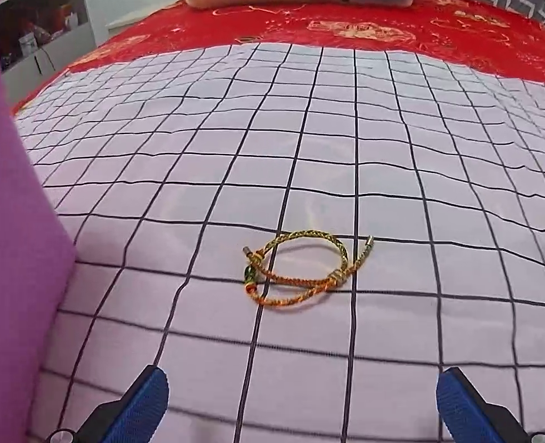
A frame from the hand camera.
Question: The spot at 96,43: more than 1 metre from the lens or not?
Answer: yes

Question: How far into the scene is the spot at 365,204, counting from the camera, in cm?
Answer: roughly 22.3 centimetres

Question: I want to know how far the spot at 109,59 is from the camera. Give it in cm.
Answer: roughly 59.6 centimetres

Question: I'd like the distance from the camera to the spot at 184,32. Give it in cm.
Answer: roughly 66.7 centimetres

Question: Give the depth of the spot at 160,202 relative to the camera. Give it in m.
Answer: roughly 0.237 metres

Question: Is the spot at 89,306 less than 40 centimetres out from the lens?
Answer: yes

